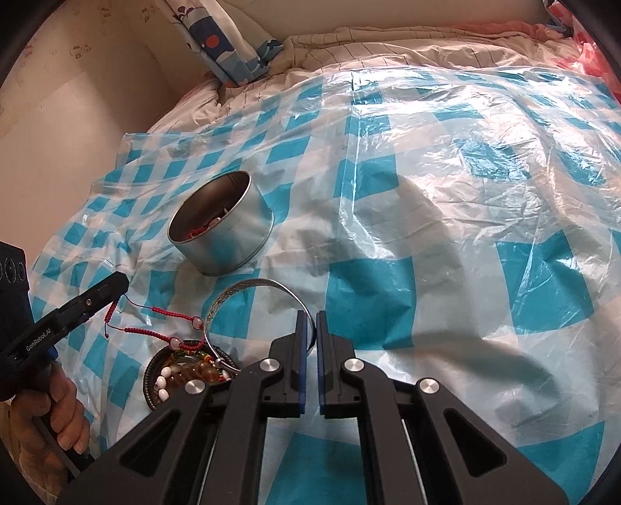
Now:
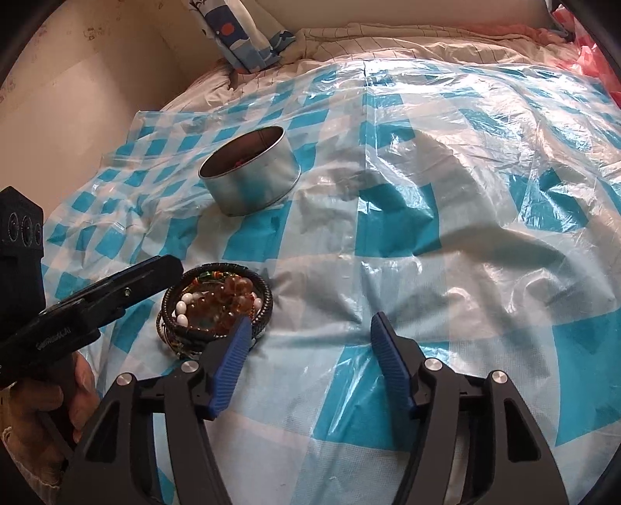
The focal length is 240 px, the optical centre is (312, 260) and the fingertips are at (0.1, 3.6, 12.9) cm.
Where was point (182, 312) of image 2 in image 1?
[162, 387]
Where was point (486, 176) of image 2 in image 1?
[478, 254]
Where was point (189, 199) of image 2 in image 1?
[167, 249]
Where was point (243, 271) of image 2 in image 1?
[214, 352]
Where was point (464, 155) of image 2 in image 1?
[453, 221]
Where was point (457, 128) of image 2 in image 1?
[450, 174]
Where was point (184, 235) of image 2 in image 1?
[165, 291]
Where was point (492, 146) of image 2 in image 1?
[492, 197]
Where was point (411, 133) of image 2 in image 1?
[395, 179]
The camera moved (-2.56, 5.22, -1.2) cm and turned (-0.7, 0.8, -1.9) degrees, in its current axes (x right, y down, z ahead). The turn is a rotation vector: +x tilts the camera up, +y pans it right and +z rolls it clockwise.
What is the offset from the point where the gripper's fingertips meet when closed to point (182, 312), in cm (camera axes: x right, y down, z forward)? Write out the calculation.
Match in image 1: (162, 387)
Lens distortion: too large to triangulate
Depth ≈ 14.5 cm
Right of the camera ≈ -9.0 cm
Down from the camera ≈ 3.6 cm
Offset = (right, down, depth) - fingertips = (-9.0, 3.6, 14.5) - (0.1, 3.6, 12.9) = (-9.1, 0.0, 1.6) cm
Is that point where the fingertips would close? no
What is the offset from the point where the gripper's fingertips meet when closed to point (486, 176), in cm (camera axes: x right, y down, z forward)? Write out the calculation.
Match in image 1: (478, 254)
Lens distortion: too large to triangulate
Depth ≈ 11.7 cm
Right of the camera ≈ 11.2 cm
Down from the camera ≈ -5.4 cm
Offset = (right, down, depth) - fingertips = (11.2, -5.4, 11.7) - (0.1, 3.6, 12.9) = (11.1, -9.0, -1.2) cm
Is that point where the fingertips would close? no
